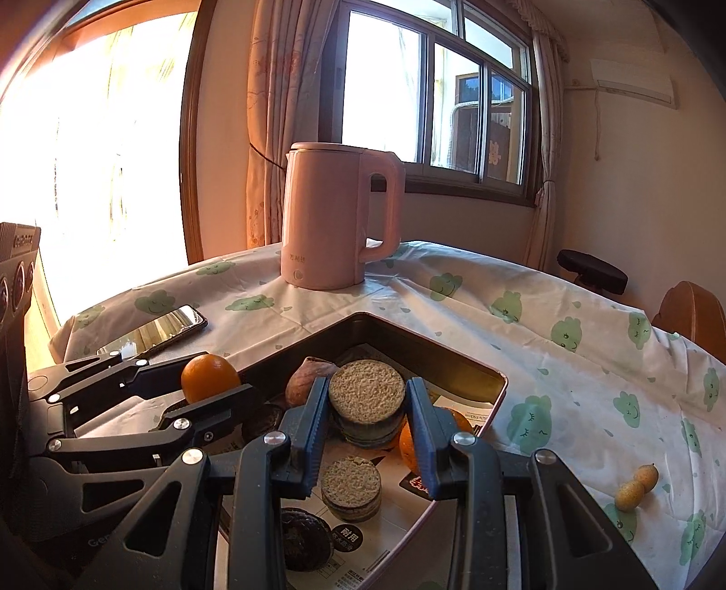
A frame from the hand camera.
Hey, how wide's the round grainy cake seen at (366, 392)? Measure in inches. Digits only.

1.2

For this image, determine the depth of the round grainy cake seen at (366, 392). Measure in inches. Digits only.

4.3

